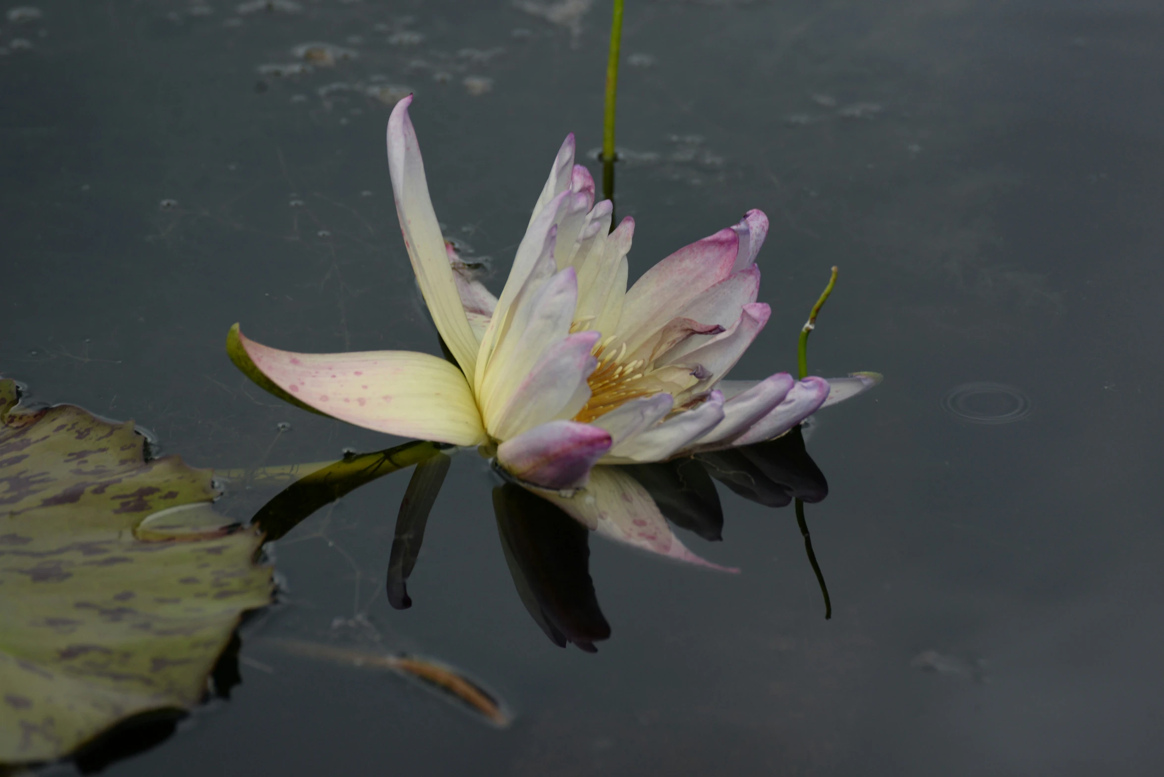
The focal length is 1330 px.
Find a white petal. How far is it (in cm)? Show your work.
Pixel: (427, 239)
Endpoints: (392, 111), (465, 373)
Apparent size = √((465 - 392)² + (373 - 111)²) = 272 px
Actual size ≈ 6.0 cm
Distance from the camera = focal length × actual size / apparent size = 1330 × 6.0 / 272 = 29.3 cm
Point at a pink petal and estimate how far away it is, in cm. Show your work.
Pixel: (378, 391)
Endpoints: (250, 359), (478, 414)
Apparent size = √((478 - 250)² + (414 - 359)²) = 235 px
Actual size ≈ 5.1 cm
Distance from the camera = focal length × actual size / apparent size = 1330 × 5.1 / 235 = 28.9 cm
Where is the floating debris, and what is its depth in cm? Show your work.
Pixel: (412, 671)
Endpoints: (258, 641), (512, 715)
Apparent size = √((512 - 258)² + (715 - 641)²) = 265 px
Actual size ≈ 5.3 cm
Distance from the camera = focal length × actual size / apparent size = 1330 × 5.3 / 265 = 26.6 cm
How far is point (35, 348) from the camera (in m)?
0.330
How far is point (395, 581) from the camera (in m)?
0.284
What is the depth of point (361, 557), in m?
0.288
